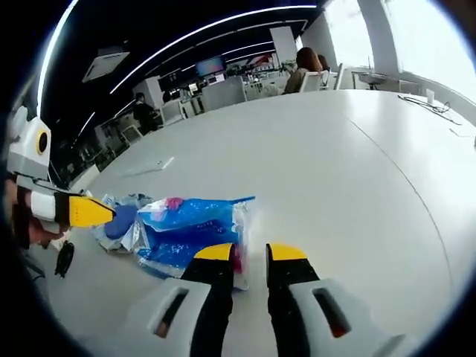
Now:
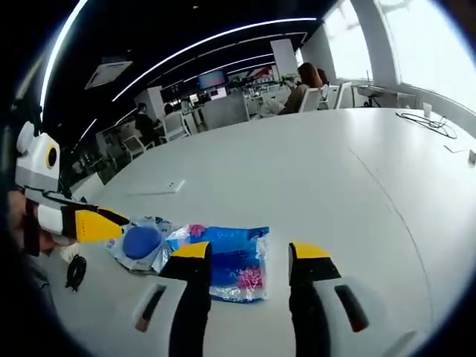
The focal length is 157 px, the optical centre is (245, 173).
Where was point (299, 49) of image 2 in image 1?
[299, 37]
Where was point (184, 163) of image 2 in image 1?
[175, 142]
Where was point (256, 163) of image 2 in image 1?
[248, 135]
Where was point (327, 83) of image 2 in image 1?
[328, 69]
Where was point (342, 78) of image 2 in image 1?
[343, 66]
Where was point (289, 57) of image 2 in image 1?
[289, 45]
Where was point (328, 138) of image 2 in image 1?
[327, 112]
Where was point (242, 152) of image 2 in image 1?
[235, 128]
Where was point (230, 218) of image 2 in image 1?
[213, 189]
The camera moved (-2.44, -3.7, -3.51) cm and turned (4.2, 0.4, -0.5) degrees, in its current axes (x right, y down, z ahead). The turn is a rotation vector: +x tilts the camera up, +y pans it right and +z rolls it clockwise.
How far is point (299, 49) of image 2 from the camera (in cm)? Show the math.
Same point in image 1: (299, 37)
Lens distortion: too large to triangulate
Depth by eye ≈ 449.1 cm
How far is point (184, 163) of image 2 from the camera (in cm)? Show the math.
Same point in image 1: (175, 142)
Lens distortion: too large to triangulate
Depth by eye ≈ 56.8 cm
